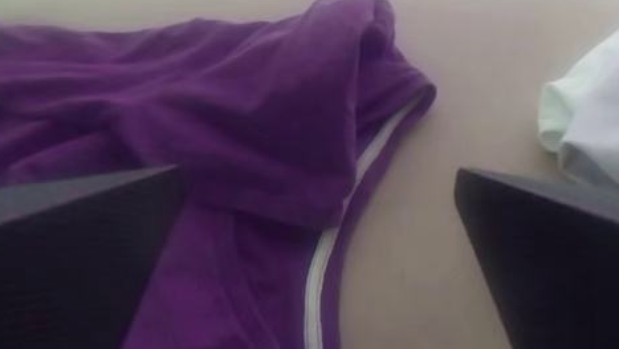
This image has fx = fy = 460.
Q: What's the camera's distance to the spot at pixel 172,12 (inches)? Return JSON.
A: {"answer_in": 16.4}
Q: Is the spot at pixel 426,93 nearer to the point the photo was taken from than the spot at pixel 390,301? Return JSON.
A: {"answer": false}
Q: At what distance from the camera does the spot at pixel 86,288 appear (inches)? Return JSON.
A: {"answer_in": 2.8}
Q: From this vantage point, how far off is the spot at pixel 257,109 (inches)? Return JSON.
A: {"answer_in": 10.9}
Q: Depth check: is the spot at pixel 339,304 in front of the spot at pixel 126,280 from the camera's point of view? Return JSON.
A: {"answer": false}
Q: How much is the distance from the spot at pixel 390,301 to the spot at pixel 126,280 (inches)? Return JSON.
A: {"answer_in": 7.6}
